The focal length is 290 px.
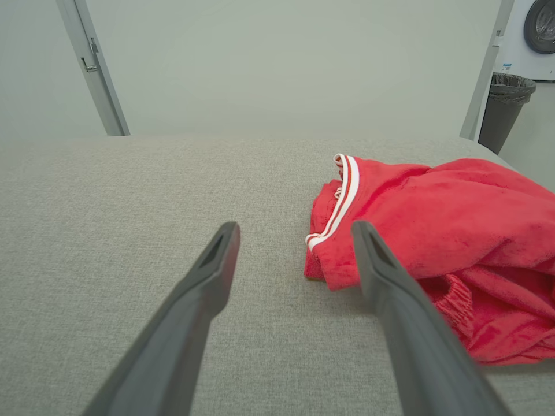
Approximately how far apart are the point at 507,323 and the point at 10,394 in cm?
31.6

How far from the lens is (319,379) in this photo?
0.574 ft

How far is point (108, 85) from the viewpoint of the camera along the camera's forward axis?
2.490ft

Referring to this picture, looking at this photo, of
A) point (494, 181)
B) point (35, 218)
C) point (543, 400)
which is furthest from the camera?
point (35, 218)

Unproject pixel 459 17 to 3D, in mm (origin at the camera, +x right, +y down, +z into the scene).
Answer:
(392, -410, 583)

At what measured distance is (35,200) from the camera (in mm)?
317

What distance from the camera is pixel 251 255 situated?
24.1 centimetres

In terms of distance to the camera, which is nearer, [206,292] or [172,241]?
[206,292]

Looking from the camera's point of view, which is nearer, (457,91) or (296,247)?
(296,247)

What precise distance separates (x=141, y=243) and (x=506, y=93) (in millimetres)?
1151

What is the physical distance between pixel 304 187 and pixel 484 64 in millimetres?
646

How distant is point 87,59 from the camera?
707 mm

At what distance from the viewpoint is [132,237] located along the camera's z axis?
0.860 feet

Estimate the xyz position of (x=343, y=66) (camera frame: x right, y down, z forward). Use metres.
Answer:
(0.156, -0.334, 0.663)

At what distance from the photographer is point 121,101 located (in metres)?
0.780

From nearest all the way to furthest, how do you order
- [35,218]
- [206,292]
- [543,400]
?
[206,292]
[543,400]
[35,218]

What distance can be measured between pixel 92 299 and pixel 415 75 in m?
0.748

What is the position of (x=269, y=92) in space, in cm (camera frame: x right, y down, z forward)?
(-1.8, -29.2, 71.7)

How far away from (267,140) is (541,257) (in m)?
0.357

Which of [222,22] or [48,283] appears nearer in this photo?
[48,283]

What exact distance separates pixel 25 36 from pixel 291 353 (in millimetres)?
944

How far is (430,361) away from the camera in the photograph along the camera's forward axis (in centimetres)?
5.9

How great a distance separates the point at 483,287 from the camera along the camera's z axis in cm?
16.7
